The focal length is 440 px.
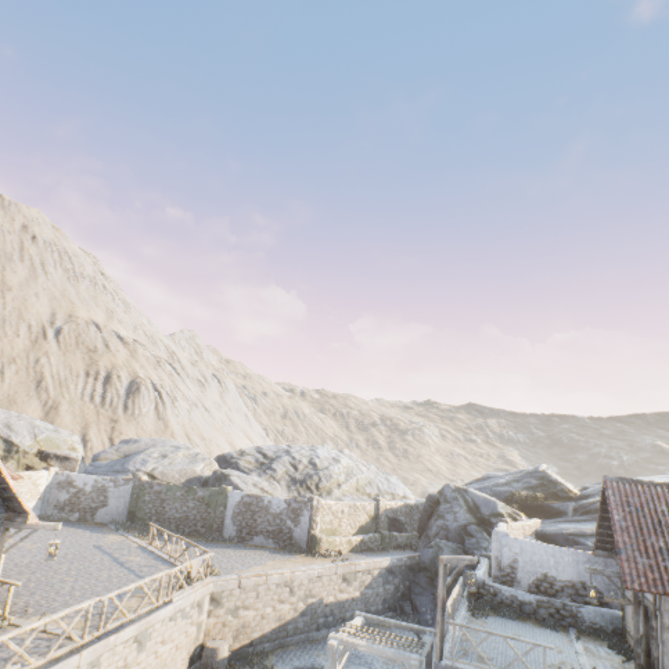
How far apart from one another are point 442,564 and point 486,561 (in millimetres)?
12618

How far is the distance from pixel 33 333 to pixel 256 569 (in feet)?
185

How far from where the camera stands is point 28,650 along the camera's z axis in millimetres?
11297

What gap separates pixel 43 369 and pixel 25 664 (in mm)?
54071

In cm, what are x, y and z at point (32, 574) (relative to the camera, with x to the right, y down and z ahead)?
(-1213, 972, 1738)

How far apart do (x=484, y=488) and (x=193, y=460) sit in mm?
22712

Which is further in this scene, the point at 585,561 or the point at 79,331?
the point at 79,331

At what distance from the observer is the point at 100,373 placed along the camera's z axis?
6051 centimetres

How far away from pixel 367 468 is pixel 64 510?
25056mm

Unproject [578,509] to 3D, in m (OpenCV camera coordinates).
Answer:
(17.63, 12.76, 31.00)

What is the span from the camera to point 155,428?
56518 mm

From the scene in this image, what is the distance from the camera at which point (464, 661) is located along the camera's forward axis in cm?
1257

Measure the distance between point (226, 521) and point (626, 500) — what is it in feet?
72.6

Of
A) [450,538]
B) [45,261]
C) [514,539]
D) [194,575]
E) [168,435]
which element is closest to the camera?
[194,575]

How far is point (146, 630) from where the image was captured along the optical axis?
1419 centimetres

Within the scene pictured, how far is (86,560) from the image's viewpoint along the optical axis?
2001cm

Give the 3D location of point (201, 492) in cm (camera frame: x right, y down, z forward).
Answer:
(-867, 1046, 2844)

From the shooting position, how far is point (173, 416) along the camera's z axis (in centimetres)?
6132

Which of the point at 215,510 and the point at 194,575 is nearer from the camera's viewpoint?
the point at 194,575

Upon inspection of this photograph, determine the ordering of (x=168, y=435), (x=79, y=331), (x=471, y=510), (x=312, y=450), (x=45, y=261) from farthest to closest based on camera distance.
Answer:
(x=45, y=261) → (x=79, y=331) → (x=168, y=435) → (x=312, y=450) → (x=471, y=510)

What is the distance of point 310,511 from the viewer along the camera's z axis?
26599 mm

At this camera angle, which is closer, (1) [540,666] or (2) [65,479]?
(1) [540,666]

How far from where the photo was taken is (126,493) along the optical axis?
29.5m
